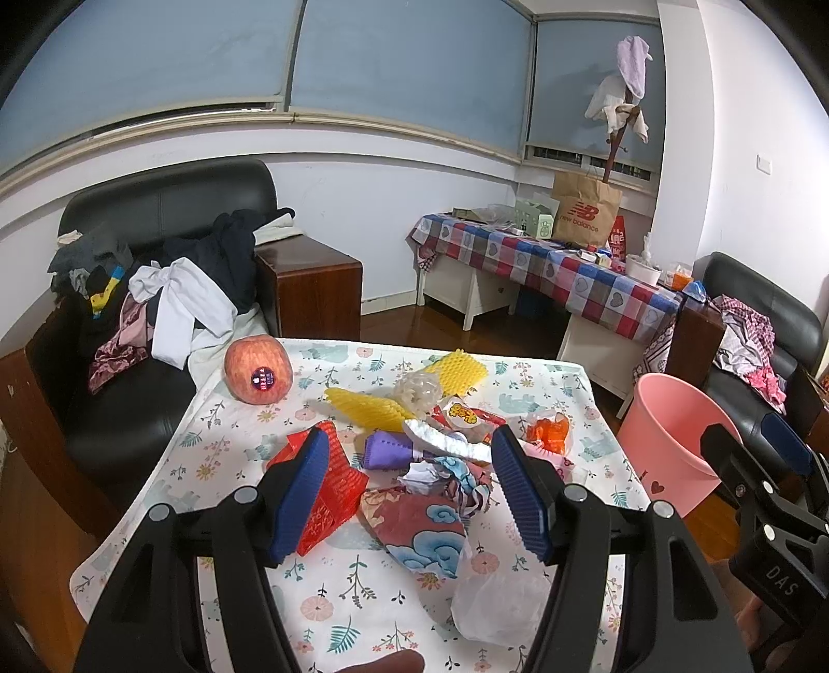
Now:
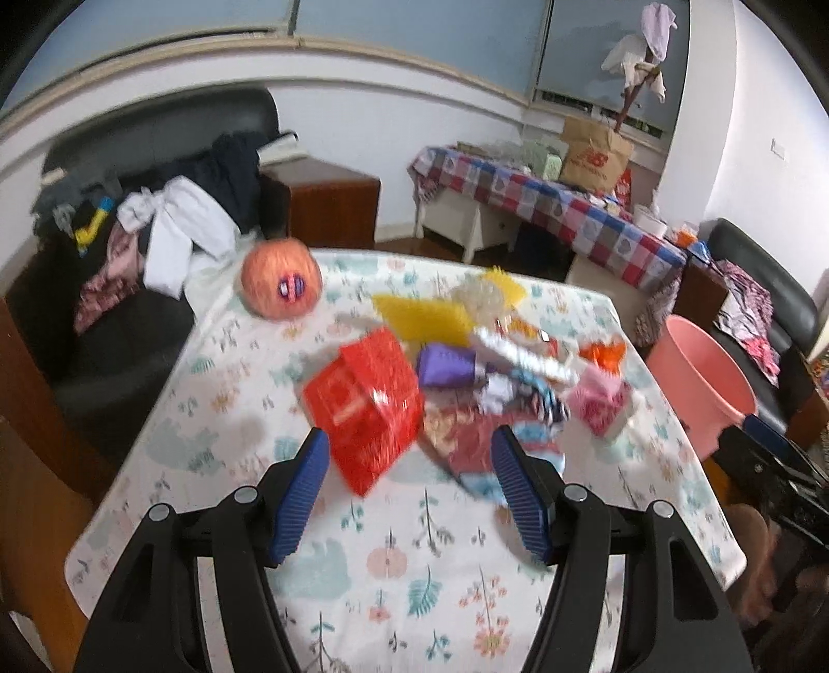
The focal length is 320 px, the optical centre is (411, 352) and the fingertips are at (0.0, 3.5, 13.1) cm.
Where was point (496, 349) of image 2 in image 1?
[424, 438]
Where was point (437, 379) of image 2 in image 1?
[380, 462]
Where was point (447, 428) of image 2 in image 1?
[377, 506]
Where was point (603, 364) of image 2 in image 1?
[548, 442]
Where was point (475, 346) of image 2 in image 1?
[409, 435]
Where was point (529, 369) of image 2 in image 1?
[455, 455]
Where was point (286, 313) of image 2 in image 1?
[260, 400]
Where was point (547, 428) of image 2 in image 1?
[459, 511]
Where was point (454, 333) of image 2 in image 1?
[392, 423]
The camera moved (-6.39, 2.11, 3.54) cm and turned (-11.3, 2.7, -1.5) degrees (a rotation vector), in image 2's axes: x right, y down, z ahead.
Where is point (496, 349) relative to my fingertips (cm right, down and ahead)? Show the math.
In image 1: (424, 438)
Lens distortion: small
Without the rotation = (424, 438) rotated by (11.3, -2.7, 1.5) degrees = (407, 373)
Parallax in x = 407 − 496 = -89 px
Pixels from centre = 407 − 411 = -4 px
Depth = (focal length × move right − pixels from centre × move ahead) ÷ parallax = (320 × (-6.39) − (-4) × 3.54) ÷ (-89) = (-2044.8 − (-14.16)) ÷ (-89) = -2030.64 ÷ (-89) = 22.8 cm
Right of the camera = (x − centre x) × depth ÷ focal length = (496 − 411) × 22.8 ÷ 320 = 6.1 cm
Down from the camera = (y − centre y) × depth ÷ focal length = (349 − 352) × 22.8 ÷ 320 = -0.2 cm
From the fingertips = (right, down, depth) − fingertips = (6.1, -0.2, 22.8) − (0.0, 3.5, 13.1) = (6.1, -3.7, 9.7) cm
Would closing now pinch that exact spot? no
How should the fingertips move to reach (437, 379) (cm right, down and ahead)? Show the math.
In image 1: (380, 462)
Lens distortion: small
Without the rotation = (380, 462) rotated by (11.3, -2.7, 1.5) degrees = (364, 395)
Parallax in x = 364 − 437 = -73 px
Pixels from centre = 364 − 411 = -47 px
Depth = (focal length × move right − pixels from centre × move ahead) ÷ parallax = (320 × (-6.39) − (-47) × 3.54) ÷ (-73) = (-2044.8 − (-166.38)) ÷ (-73) = -1878.42 ÷ (-73) = 25.7 cm
Right of the camera = (x − centre x) × depth ÷ focal length = (437 − 411) × 25.7 ÷ 320 = 2.1 cm
Down from the camera = (y − centre y) × depth ÷ focal length = (379 − 352) × 25.7 ÷ 320 = 2.2 cm
From the fingertips = (right, down, depth) − fingertips = (2.1, 2.2, 25.7) − (0.0, 3.5, 13.1) = (2.1, -1.3, 12.6) cm
Would closing now pinch that exact spot? no
